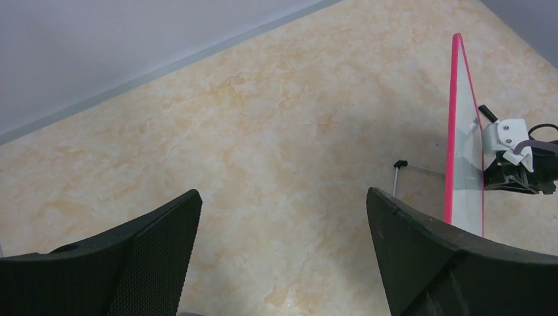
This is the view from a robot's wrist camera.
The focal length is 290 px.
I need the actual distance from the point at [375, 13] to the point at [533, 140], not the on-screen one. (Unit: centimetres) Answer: Best guess: 43.1 cm.
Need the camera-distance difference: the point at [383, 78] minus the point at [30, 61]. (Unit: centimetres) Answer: Around 16.6 cm deeper.
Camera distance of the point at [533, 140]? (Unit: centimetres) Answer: Close to 41.2 cm.
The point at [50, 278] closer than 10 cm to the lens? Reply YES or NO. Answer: YES.
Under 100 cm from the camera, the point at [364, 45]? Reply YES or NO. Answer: YES.
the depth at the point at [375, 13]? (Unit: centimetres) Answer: It's about 66.5 cm away.
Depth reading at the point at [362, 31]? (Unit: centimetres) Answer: About 64.2 cm.
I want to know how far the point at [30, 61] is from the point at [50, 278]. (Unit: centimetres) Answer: Roughly 53.7 cm.
